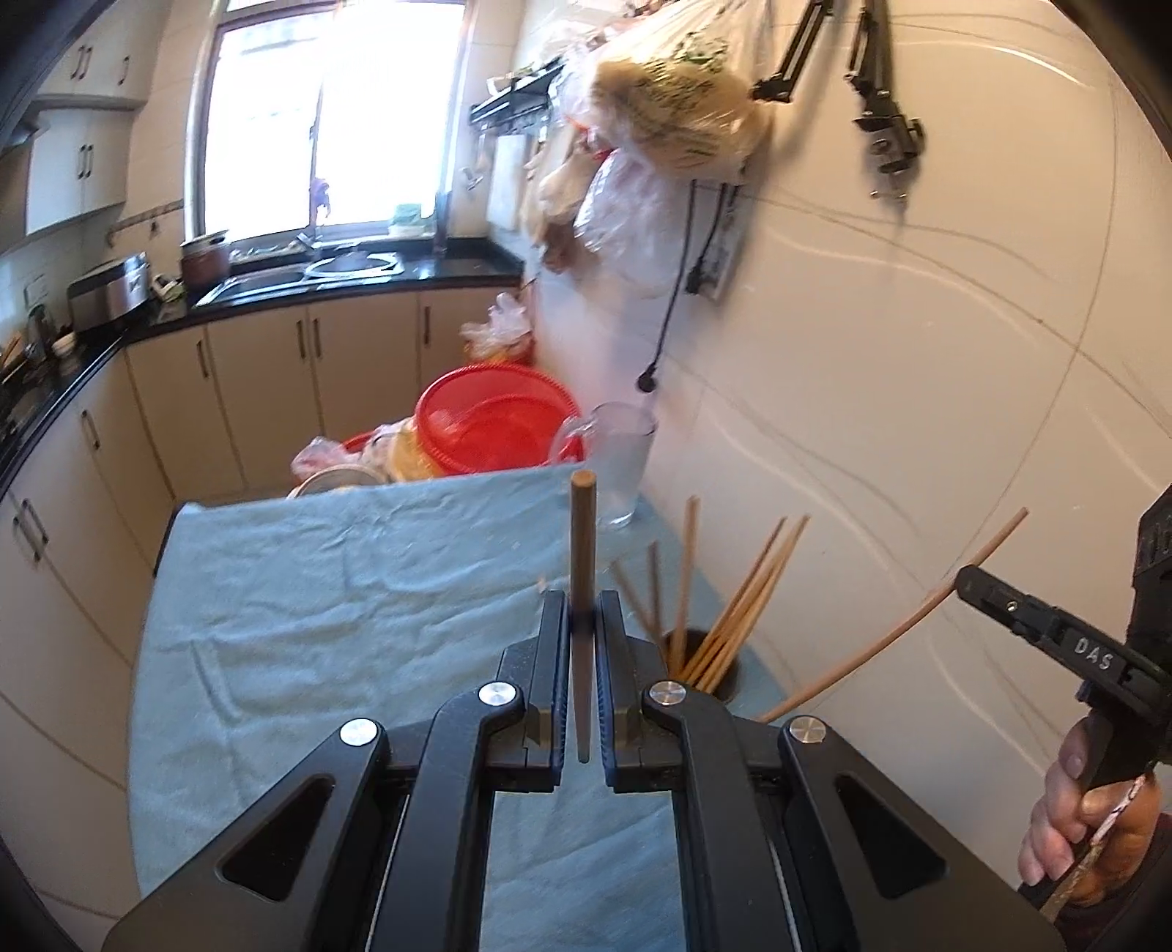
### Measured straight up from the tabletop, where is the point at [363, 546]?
Its height is 0.0 centimeters.

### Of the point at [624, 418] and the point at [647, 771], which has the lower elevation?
The point at [624, 418] is lower.

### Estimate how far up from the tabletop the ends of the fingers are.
The tips are 30.0 centimeters up.

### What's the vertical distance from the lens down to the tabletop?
It's 40.7 centimeters up.

